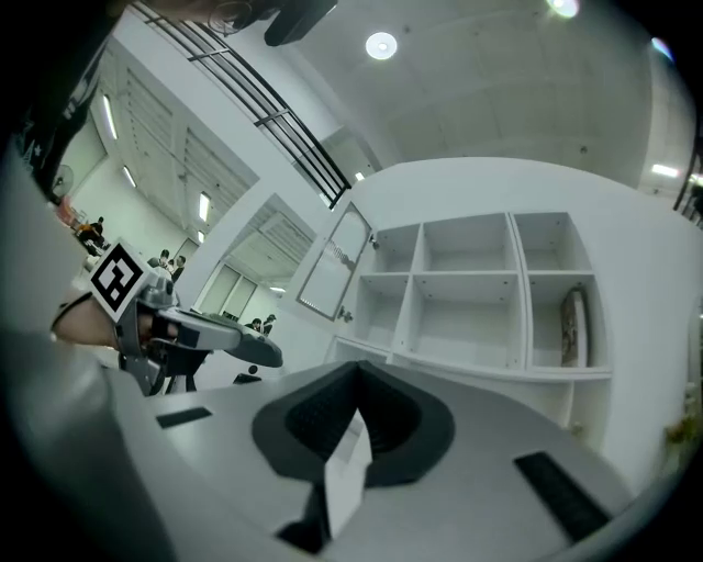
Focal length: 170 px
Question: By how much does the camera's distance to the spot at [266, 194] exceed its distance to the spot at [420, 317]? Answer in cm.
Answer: 79.0

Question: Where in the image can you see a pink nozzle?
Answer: Pink nozzle not found.

